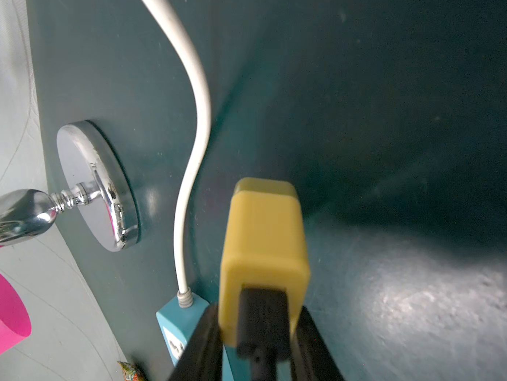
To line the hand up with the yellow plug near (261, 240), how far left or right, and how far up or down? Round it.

0 centimeters to the right and 4 centimeters up

